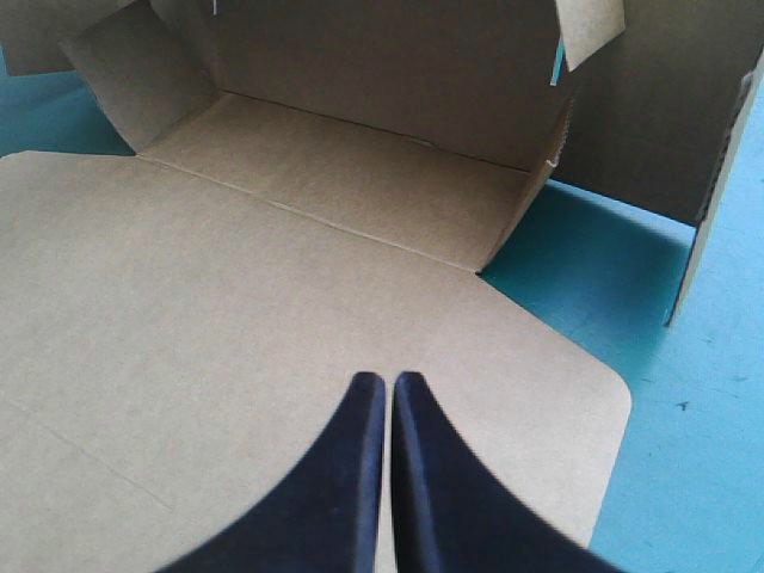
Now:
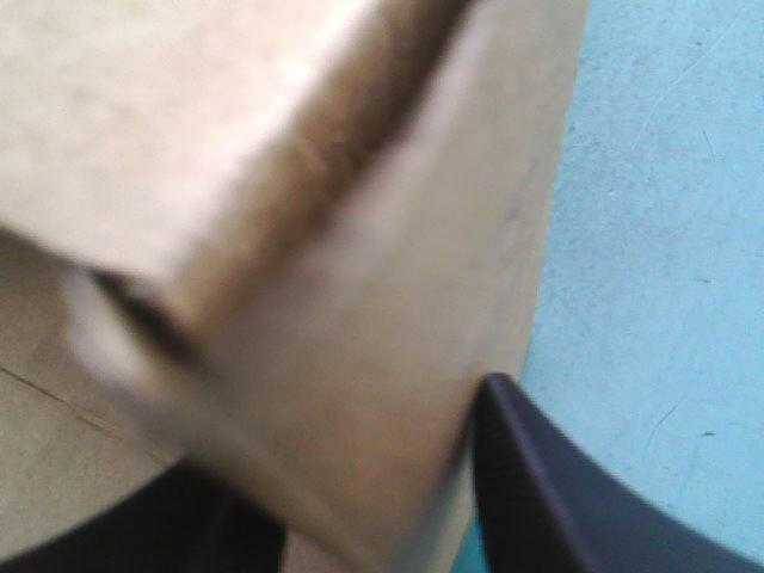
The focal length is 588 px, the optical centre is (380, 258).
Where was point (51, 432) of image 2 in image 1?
[247, 198]
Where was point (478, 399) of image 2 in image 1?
on the gripper
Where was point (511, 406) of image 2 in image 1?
on the gripper
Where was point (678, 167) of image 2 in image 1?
hidden
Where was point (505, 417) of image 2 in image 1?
on the gripper
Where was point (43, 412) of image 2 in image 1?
[243, 189]
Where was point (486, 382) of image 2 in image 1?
on the gripper
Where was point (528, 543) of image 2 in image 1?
on the gripper
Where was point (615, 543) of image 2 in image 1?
on the gripper
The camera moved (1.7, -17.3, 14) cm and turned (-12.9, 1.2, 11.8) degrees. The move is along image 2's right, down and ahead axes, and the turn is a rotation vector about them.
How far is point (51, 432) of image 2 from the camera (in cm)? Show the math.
In image 1: (247, 198)
Lens distortion: small
Without the rotation = (247, 198) rotated by (12.9, -1.2, -11.8) degrees = (204, 91)
Parallax in y = 91 - 432 = -341 px
Pixels from centre = 91 - 258 = -167 px
Depth = (focal length · move down - pixels from centre · move ahead) / parallax = (588 · (-17.3) - (-167) · 14) / (-341) = (-10172.4 - (-2338)) / (-341) = -7834.4 / (-341) = 23.0 cm
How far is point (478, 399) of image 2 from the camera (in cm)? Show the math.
In image 1: it moves with the camera, so can't triangulate
Depth ≈ 11.3 cm
